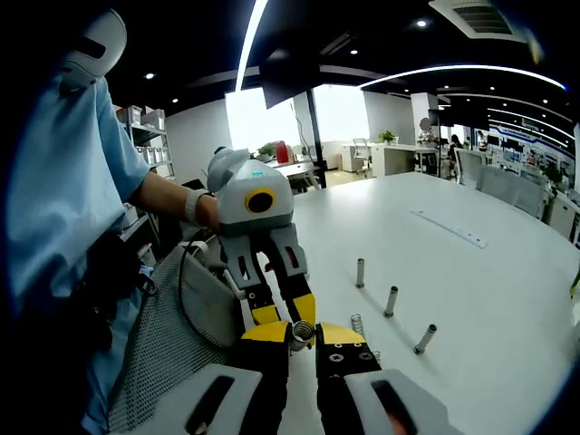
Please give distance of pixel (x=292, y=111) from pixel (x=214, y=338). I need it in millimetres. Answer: 4519 millimetres
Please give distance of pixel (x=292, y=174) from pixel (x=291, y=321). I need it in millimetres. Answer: 857 millimetres
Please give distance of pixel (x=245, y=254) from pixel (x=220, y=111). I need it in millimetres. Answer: 4715 millimetres
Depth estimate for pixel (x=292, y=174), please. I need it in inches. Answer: 39.9 inches
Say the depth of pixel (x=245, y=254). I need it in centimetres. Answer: 18.5 centimetres
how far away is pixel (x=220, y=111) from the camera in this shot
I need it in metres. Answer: 3.571 metres
